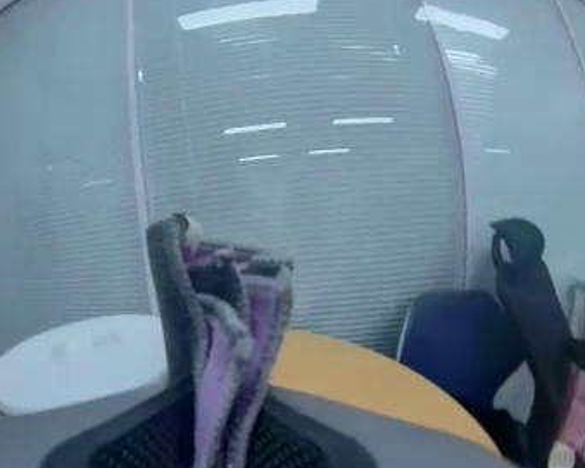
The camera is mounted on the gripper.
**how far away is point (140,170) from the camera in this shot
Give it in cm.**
74.7cm.

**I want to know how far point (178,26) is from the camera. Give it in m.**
0.734m.

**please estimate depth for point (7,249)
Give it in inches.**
26.8in.

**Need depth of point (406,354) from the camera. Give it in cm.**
75.4cm.

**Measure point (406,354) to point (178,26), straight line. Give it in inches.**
51.6in.

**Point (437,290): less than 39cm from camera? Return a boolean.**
False

